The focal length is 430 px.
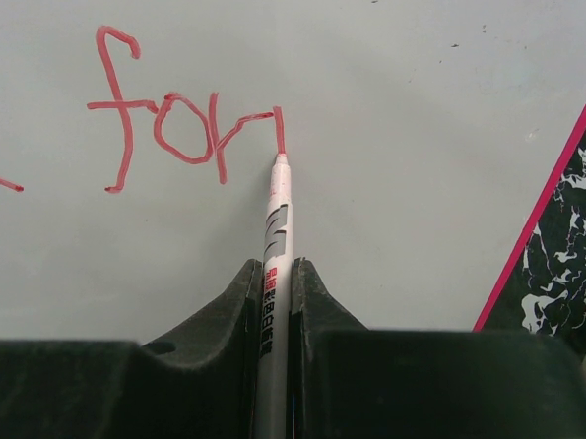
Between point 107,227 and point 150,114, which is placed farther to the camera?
point 107,227

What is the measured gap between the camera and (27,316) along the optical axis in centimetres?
22.7

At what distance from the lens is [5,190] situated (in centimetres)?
17.9

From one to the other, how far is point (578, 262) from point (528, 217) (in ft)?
0.74

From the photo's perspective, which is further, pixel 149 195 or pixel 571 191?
pixel 571 191

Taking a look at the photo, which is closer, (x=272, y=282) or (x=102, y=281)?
(x=272, y=282)

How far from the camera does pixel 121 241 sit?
20.2 cm

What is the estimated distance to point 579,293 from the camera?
0.38m

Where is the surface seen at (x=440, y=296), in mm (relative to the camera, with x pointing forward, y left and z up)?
(255, -89, -46)

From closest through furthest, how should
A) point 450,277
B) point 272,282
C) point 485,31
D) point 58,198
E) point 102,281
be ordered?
point 272,282, point 485,31, point 58,198, point 102,281, point 450,277

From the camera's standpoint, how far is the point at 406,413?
0.098 ft

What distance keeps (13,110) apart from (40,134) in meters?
0.01

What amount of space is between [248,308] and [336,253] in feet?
0.41

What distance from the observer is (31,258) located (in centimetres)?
20.3

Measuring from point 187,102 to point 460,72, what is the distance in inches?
4.19

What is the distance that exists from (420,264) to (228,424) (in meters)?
0.18

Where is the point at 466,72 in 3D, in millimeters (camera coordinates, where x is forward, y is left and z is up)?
(166, -68, 58)

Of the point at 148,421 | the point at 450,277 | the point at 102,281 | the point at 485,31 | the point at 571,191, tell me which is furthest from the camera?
the point at 571,191

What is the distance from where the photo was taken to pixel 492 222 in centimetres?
22.0

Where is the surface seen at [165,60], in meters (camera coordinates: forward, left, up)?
(0.152, 0.045, 0.057)

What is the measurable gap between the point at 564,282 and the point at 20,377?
1.465ft

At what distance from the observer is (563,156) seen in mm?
197

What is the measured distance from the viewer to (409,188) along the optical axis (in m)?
0.20
